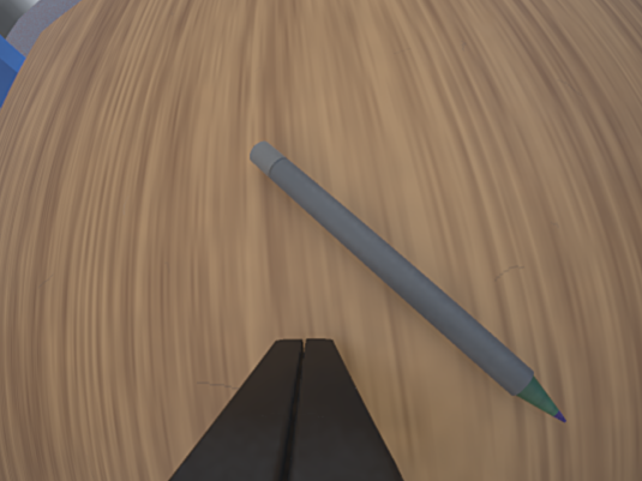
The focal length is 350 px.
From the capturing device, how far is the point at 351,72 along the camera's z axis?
12.7 centimetres

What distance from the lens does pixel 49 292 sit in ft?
0.46

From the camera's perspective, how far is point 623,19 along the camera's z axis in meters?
0.10

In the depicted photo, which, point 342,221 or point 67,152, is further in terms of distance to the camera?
point 67,152

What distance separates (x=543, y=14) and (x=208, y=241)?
0.18 metres

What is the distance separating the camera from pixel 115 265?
0.13 m

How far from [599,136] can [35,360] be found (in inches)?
10.80

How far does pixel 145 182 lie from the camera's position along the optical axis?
13.8 centimetres

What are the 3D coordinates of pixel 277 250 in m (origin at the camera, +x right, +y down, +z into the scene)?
(-0.014, 0.003, 0.113)

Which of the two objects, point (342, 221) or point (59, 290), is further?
point (59, 290)

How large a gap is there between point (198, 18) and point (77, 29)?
194mm

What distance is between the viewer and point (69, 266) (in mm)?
139

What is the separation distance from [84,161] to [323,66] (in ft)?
0.45

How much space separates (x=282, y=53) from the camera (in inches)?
5.53

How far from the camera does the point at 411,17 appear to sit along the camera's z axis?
0.427 feet

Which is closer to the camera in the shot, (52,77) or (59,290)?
(59,290)

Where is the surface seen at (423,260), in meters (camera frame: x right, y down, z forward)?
(0.030, 0.006, 0.100)
